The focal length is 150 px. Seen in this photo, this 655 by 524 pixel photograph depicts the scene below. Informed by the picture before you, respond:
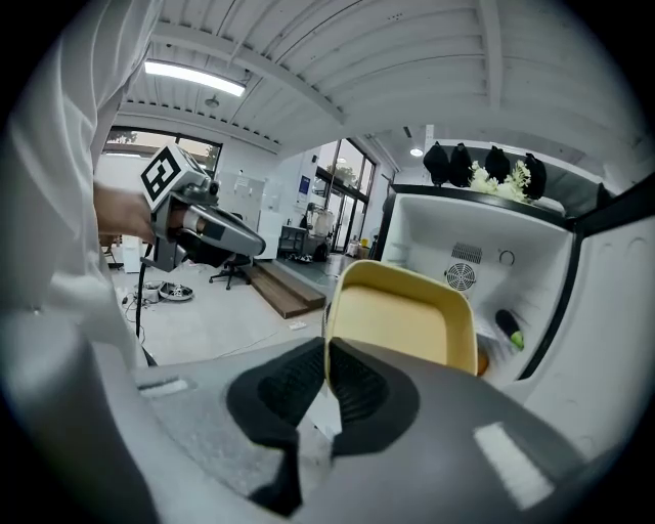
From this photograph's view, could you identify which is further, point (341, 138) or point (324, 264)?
point (324, 264)

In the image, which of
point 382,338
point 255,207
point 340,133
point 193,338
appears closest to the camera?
point 382,338

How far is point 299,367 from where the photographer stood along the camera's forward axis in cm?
7.7

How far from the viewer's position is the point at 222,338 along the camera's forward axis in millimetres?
1257

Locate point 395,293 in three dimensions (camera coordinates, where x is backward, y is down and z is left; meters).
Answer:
(-0.155, 0.034, -0.071)

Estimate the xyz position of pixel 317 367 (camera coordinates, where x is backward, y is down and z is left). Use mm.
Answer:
(-94, 74, 8)

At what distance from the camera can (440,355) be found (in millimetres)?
134

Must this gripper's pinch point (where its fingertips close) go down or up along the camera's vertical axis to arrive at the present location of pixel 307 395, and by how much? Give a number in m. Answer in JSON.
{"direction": "down", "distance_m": 0.037}

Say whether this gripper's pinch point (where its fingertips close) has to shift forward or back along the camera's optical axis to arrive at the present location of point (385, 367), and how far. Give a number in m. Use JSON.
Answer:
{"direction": "back", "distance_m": 0.041}

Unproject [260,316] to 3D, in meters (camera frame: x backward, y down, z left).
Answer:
(-1.778, 0.699, 0.851)

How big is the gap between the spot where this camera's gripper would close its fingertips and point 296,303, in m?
2.150

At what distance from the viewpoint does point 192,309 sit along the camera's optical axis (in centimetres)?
145.2

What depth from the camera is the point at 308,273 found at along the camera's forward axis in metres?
3.264

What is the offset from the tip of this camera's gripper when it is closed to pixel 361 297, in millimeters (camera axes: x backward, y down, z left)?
(-44, -16, -40)

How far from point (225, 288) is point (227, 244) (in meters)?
2.574

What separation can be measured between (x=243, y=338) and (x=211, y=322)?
0.428 metres

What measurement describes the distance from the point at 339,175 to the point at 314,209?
1725mm

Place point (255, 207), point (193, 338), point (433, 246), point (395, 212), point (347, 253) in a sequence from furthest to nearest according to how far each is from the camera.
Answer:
point (347, 253) → point (255, 207) → point (193, 338) → point (433, 246) → point (395, 212)

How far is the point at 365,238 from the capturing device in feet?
22.166

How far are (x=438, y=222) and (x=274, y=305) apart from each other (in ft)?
6.707

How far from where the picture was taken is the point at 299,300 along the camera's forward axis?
2.205 metres

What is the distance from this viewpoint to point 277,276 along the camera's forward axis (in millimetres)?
2693

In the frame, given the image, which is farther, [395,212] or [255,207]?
[255,207]

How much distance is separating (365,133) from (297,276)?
8.875ft

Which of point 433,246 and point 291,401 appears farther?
point 433,246

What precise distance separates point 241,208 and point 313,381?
3.383 m

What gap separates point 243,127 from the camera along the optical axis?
2.482 metres
